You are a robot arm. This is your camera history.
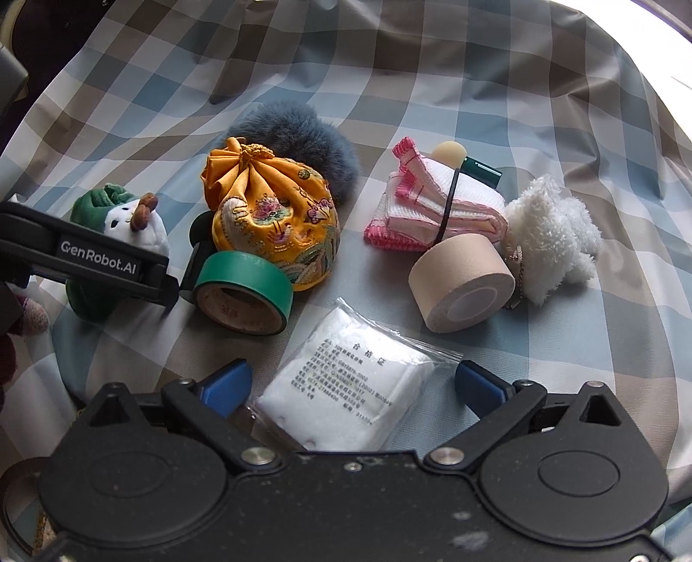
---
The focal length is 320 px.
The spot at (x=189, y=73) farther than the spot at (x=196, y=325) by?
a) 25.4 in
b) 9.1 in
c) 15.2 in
b
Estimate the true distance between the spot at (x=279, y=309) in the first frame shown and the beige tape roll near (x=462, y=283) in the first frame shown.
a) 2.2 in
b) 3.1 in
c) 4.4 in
b
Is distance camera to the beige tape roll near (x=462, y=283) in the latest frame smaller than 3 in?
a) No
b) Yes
a
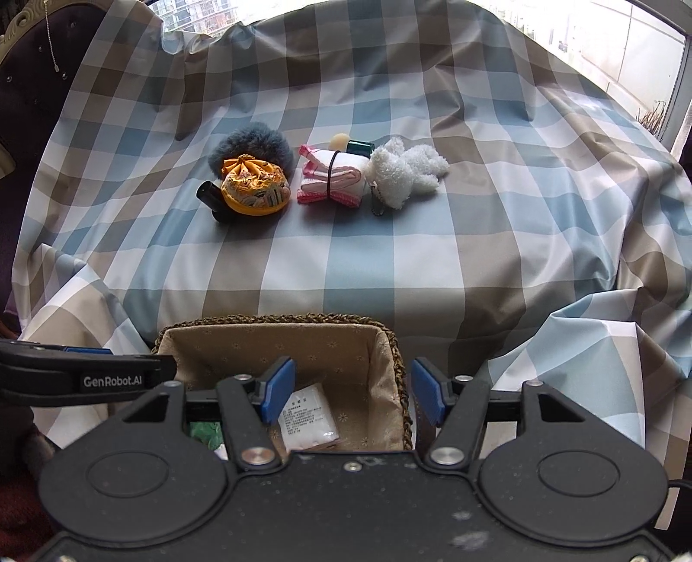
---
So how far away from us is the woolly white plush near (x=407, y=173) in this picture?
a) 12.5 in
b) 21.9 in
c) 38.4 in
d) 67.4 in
a
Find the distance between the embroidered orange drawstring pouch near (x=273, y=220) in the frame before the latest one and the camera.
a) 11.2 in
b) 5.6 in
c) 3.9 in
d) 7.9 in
b
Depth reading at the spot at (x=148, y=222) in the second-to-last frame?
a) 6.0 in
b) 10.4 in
a
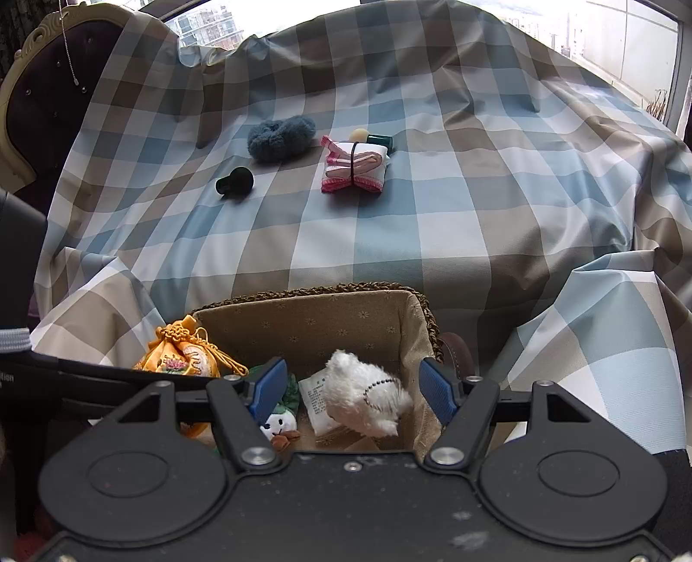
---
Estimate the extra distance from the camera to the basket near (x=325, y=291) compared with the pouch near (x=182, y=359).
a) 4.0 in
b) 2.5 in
a
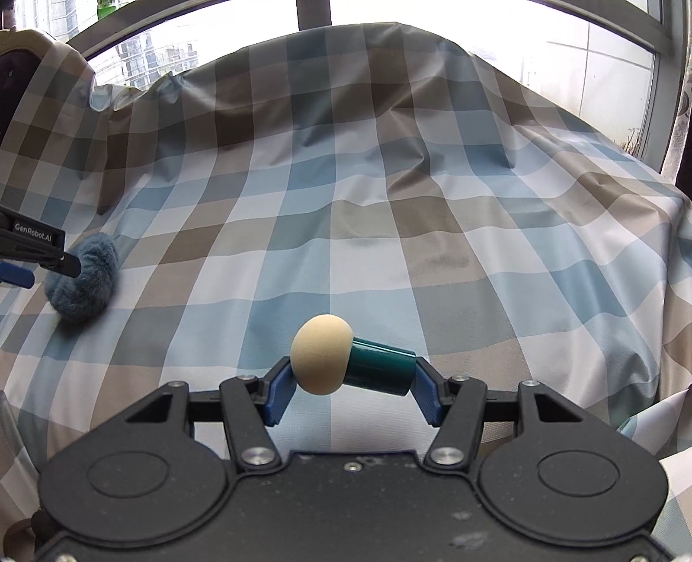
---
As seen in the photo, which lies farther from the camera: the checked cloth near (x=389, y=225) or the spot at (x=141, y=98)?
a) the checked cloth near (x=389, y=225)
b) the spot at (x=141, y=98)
b
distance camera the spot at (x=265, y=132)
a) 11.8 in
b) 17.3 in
b
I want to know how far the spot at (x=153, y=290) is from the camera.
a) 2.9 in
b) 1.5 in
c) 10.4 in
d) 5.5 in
c
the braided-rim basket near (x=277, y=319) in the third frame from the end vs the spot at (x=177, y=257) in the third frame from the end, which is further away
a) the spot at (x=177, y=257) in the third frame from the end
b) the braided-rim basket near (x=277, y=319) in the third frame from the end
a
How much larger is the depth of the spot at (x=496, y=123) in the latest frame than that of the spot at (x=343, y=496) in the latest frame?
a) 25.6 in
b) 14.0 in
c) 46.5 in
b
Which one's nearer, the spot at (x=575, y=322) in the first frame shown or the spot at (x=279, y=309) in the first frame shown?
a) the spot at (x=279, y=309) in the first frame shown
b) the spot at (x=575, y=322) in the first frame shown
a
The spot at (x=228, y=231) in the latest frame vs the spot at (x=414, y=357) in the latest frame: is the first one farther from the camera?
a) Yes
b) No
a
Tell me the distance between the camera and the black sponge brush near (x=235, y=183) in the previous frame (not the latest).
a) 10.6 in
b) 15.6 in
b
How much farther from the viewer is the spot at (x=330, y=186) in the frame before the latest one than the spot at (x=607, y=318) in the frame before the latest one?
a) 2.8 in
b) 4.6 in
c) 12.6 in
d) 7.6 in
d
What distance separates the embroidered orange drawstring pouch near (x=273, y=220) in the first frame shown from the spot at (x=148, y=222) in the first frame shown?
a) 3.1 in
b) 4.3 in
a
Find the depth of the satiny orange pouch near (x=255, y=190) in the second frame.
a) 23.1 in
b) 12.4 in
b
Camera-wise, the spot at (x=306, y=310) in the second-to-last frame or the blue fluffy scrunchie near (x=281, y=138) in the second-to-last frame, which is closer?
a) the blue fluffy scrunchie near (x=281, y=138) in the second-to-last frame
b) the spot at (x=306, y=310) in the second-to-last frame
b
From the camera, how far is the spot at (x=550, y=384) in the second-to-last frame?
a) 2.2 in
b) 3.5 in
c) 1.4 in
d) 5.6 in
b
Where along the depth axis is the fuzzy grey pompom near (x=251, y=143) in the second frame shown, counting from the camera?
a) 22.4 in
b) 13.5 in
b
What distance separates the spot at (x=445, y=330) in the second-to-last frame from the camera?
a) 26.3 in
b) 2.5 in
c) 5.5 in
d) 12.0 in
d
